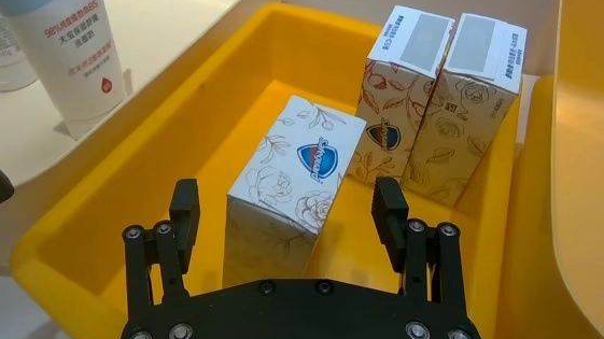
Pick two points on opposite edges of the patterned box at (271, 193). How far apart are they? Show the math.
Actual size ≈ 3.5 cm
Opposite edges: (237, 179), (326, 216)
Size in the image = √((326 - 237)² + (216 - 179)²) = 96 px
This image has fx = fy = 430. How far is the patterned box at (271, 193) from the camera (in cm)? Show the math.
Distance = focal length · actual size / size in the image = 430 · 3.5 / 96 = 15.7 cm
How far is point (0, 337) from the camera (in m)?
0.214
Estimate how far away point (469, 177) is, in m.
0.237
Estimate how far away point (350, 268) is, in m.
0.237
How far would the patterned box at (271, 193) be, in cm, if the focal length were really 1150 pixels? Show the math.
Distance = focal length · actual size / size in the image = 1150 · 3.5 / 96 = 41.9 cm
